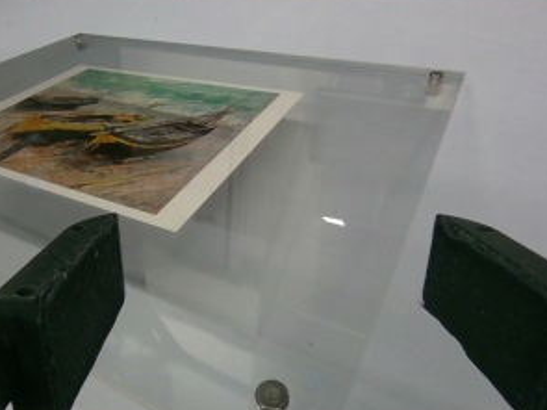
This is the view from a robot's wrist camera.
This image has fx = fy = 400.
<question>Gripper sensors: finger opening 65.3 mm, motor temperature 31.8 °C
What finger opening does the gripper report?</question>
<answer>The gripper reports a finger opening of 65.3 mm.</answer>
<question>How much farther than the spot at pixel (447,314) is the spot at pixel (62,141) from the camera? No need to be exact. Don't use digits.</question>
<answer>ten centimetres</answer>
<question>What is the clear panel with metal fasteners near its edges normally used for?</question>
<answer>Displaying pictures</answer>
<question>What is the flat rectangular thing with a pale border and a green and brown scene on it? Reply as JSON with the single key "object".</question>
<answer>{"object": "picture print"}</answer>
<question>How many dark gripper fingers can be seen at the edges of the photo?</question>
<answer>There are two dark gripper fingers.</answer>
